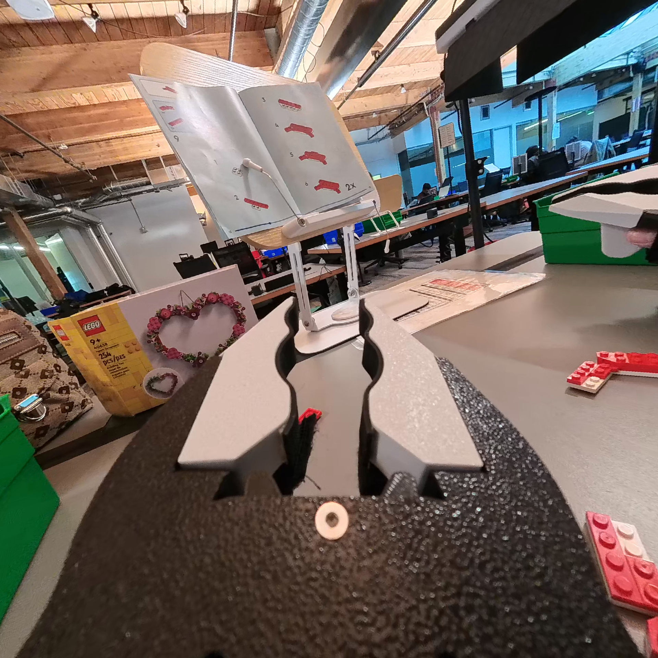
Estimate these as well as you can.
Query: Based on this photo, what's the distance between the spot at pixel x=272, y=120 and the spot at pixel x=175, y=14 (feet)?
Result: approximately 13.7 ft
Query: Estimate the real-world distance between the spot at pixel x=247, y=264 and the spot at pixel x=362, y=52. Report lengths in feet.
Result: approximately 9.0 ft
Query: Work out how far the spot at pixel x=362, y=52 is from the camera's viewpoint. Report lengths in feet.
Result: approximately 10.4 ft
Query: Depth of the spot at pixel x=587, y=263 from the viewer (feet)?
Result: approximately 1.3 ft
